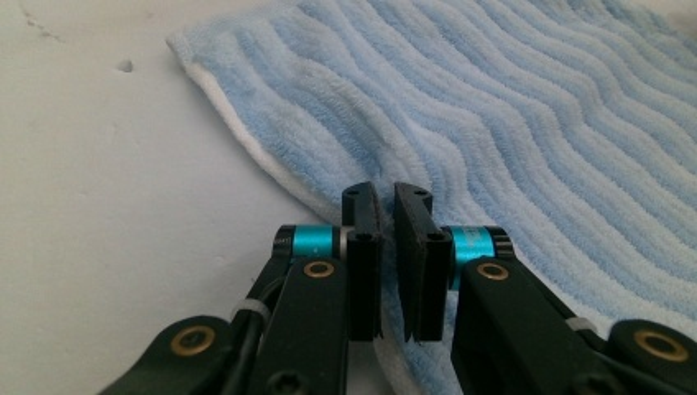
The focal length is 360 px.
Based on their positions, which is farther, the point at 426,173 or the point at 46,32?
the point at 46,32

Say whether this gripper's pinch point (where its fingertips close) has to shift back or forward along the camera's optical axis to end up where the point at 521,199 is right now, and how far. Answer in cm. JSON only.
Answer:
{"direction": "forward", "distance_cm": 1.8}

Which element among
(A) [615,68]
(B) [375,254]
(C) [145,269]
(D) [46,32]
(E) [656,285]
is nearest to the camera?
(B) [375,254]

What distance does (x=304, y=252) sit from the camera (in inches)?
3.19

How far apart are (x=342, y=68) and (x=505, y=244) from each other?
0.098m

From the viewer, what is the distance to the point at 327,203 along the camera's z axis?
0.097 metres

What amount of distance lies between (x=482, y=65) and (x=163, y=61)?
14.2cm

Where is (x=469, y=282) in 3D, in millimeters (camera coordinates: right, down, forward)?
(23, 16, 67)

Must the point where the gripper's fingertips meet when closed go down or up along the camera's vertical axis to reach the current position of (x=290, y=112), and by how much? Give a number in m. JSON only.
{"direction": "up", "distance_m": 0.037}

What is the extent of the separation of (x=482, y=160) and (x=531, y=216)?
0.027 m

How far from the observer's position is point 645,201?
14.0 centimetres

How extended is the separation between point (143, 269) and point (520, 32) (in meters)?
0.208

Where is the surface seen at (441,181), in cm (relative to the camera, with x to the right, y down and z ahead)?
(2.9, -0.5, 11.1)

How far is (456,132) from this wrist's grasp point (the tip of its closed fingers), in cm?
5.4

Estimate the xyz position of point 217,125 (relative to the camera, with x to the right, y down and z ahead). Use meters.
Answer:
(-0.046, -0.025, 0.127)

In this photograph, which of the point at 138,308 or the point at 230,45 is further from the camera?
the point at 230,45

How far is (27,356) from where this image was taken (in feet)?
0.271

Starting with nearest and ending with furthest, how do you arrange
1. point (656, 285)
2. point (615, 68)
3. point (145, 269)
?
point (145, 269)
point (656, 285)
point (615, 68)

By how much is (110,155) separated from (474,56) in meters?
0.161

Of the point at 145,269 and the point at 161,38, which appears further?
the point at 161,38

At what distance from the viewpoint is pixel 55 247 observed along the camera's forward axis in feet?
0.317

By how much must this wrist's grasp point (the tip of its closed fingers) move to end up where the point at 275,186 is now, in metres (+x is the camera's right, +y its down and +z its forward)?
(-0.034, -0.010, 0.002)

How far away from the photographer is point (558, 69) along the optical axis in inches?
6.96

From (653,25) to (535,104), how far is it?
0.120m

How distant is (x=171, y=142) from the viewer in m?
0.120

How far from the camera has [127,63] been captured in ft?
0.448

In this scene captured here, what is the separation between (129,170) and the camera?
0.112 metres
